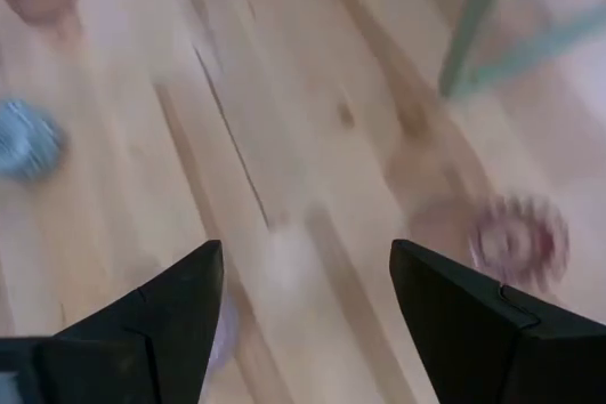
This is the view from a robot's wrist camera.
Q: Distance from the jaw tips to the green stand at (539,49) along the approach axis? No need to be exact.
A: About 167mm.
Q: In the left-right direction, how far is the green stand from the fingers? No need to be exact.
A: 160mm right, roughly.
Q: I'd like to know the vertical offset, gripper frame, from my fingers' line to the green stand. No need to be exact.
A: Estimate: 63mm up.
